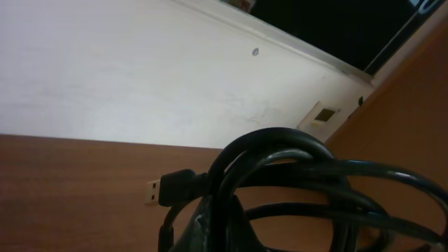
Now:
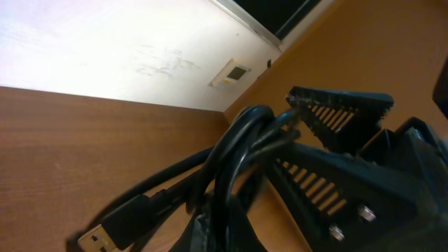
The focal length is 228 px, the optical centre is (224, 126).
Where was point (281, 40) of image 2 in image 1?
[372, 75]
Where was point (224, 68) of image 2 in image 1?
[311, 112]
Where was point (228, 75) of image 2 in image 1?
[316, 118]
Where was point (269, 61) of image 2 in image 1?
[361, 98]
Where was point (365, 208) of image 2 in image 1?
moved
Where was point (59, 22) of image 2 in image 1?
[175, 91]
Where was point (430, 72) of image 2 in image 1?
out of view
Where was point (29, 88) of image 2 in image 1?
[151, 143]
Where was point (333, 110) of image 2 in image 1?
moved
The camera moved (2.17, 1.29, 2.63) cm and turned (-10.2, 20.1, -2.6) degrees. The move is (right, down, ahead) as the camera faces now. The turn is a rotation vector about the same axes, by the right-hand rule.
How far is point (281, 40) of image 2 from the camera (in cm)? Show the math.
Same point in image 1: (372, 75)
Lens distortion: small
With the camera's turn undone = (372, 75) rotated by (10.2, -20.1, 2.6) degrees = (283, 45)
Parallax in y = 45 - 40 = 5 px, too small to triangulate
Depth by eye ≈ 95.1 cm
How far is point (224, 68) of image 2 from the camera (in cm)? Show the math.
Same point in image 1: (311, 112)
Lens distortion: small
With the camera's turn undone = (311, 112) rotated by (10.2, -20.1, 2.6) degrees = (229, 74)
Parallax in y = 74 - 68 = 6 px, too small to triangulate
Depth by eye ≈ 80.0 cm
